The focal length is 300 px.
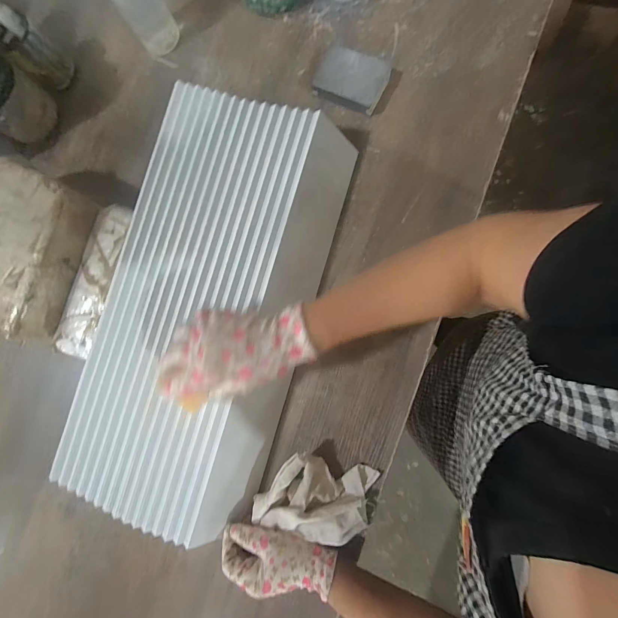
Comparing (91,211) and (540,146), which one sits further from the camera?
(540,146)

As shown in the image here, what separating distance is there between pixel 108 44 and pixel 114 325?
1.689ft

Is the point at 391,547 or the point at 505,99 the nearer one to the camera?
the point at 505,99

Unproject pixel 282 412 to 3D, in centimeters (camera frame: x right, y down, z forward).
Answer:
(-3.7, 14.8, 43.2)

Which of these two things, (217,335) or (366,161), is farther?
(366,161)

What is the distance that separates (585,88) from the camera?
122.1 cm

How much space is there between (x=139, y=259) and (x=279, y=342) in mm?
249

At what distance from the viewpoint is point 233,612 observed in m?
0.429

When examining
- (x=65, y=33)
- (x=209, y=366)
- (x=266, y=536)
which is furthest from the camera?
(x=65, y=33)

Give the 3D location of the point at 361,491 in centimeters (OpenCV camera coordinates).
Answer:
(6.9, 23.9, 39.5)

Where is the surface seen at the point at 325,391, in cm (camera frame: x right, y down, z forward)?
(2.4, 11.7, 42.9)

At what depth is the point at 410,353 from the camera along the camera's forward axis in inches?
16.24

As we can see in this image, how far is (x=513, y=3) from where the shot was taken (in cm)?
42.8

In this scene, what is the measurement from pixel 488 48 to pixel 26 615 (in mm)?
1115

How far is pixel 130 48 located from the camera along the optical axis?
0.520 meters

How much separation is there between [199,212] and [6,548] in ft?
2.093

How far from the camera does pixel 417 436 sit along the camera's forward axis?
0.685 meters

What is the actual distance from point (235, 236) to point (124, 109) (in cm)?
35.7

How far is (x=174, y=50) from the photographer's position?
511 mm

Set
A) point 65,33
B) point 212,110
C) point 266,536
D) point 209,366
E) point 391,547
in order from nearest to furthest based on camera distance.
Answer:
point 209,366 < point 266,536 < point 212,110 < point 65,33 < point 391,547

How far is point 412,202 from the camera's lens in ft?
1.404

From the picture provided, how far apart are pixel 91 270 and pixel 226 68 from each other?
38.7cm

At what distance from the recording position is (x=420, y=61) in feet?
1.468
